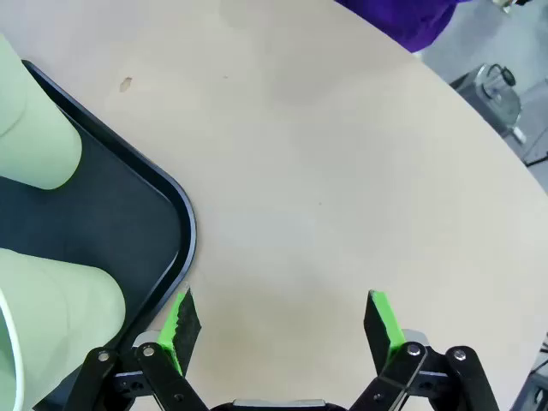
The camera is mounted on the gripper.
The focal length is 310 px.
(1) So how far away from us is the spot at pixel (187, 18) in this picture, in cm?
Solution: Approximately 27.7 cm
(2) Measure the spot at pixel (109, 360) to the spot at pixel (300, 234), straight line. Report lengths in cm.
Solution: Approximately 19.3 cm
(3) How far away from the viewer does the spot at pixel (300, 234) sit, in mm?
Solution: Approximately 258 mm
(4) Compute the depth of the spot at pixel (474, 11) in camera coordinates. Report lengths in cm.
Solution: Approximately 118.8 cm
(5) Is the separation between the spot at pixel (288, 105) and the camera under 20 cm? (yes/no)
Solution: No
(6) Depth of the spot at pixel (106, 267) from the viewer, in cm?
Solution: Approximately 22.5 cm
